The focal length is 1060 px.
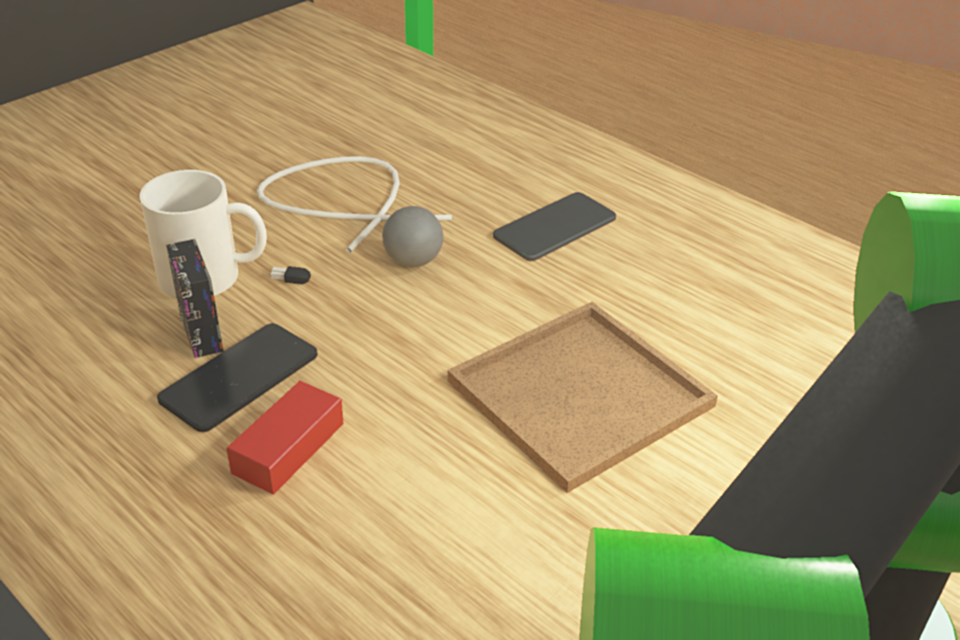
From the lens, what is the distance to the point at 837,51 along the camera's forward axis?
3.73 metres

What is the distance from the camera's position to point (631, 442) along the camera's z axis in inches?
36.87

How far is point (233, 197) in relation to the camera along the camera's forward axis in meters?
1.26

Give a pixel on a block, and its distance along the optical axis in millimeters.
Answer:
(285, 437), 906 millimeters

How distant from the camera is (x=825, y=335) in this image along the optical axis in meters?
1.08

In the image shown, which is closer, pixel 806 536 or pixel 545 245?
pixel 806 536

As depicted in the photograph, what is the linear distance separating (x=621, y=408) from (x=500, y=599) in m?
0.24

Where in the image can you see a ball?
[412,236]

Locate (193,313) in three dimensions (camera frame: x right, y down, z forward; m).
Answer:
(-0.272, -0.006, 1.001)

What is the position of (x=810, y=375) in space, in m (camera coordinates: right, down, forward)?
(0.324, 0.054, 1.035)

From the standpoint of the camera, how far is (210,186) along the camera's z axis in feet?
3.64

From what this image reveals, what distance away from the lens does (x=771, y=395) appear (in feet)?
3.32

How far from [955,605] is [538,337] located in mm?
441

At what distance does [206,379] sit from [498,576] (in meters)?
0.35

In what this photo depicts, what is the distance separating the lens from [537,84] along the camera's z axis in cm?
347.5

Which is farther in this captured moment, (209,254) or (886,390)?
(209,254)

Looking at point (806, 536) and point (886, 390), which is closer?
point (806, 536)

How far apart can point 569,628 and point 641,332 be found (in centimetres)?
37.0

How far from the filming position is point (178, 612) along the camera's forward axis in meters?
0.81
